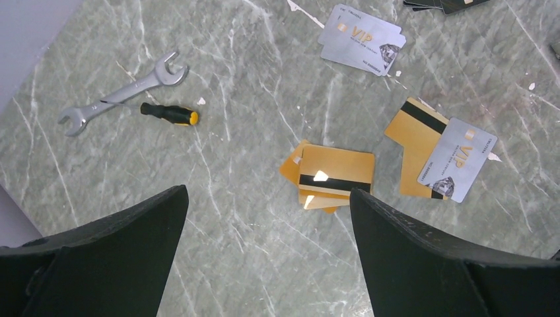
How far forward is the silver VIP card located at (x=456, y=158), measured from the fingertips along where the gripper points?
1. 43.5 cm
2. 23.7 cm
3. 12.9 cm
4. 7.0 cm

3.

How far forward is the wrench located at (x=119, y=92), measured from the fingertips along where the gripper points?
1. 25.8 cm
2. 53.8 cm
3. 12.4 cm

1.

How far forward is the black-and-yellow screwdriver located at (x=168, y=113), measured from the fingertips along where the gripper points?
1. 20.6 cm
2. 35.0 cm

1.

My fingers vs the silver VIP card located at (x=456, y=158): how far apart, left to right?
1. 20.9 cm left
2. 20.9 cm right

2.

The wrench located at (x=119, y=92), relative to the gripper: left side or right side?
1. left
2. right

1.

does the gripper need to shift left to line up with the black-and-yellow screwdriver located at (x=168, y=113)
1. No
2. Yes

2.

